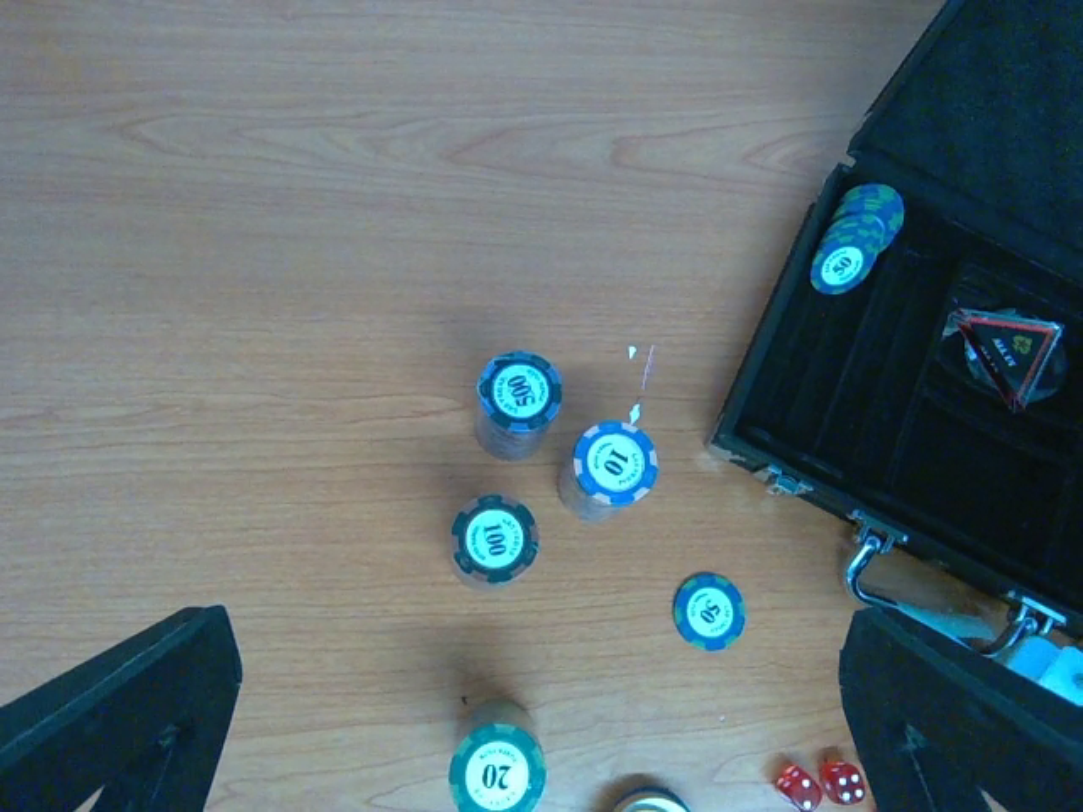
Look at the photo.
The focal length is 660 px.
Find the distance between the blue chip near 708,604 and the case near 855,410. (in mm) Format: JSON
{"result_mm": 147}

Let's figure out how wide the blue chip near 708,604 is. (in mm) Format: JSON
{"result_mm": 40}

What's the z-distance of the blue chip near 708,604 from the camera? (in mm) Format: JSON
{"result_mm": 361}

